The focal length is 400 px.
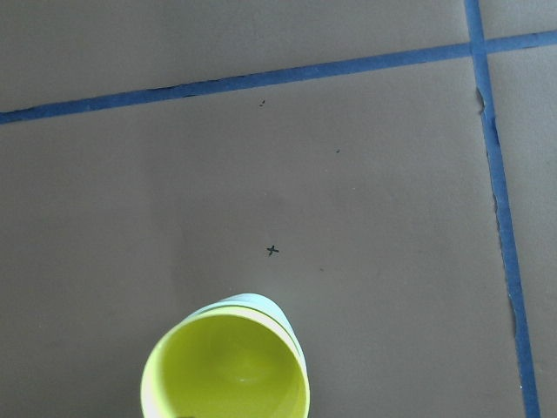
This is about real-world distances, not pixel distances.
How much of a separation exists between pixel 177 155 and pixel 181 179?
1.8cm

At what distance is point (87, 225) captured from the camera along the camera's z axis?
0.965ft

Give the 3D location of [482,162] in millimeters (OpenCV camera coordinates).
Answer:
(144, -32, 286)

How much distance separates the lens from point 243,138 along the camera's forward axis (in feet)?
0.959

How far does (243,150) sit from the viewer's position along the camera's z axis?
0.292m

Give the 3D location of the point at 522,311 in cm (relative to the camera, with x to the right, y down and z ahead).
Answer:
(17.1, 7.3, 28.2)

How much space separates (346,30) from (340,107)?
0.056 m

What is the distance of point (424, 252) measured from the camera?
0.286 m

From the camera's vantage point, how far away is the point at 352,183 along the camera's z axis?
0.289 metres

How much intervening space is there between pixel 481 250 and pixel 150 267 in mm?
237

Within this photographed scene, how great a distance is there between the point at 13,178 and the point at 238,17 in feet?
0.669

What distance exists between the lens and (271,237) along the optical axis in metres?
0.290

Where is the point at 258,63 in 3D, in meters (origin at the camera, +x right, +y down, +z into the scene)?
(-0.016, -0.105, 0.293)

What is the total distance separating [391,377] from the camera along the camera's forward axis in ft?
0.931

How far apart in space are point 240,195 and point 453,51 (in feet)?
0.606

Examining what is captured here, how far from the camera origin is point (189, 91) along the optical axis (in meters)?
0.294

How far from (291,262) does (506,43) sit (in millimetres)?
220

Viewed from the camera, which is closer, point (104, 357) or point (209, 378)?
point (209, 378)

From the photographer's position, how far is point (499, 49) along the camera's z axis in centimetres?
28.8

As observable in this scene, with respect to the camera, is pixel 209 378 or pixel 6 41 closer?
pixel 209 378

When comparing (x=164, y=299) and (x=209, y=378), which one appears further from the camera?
(x=164, y=299)
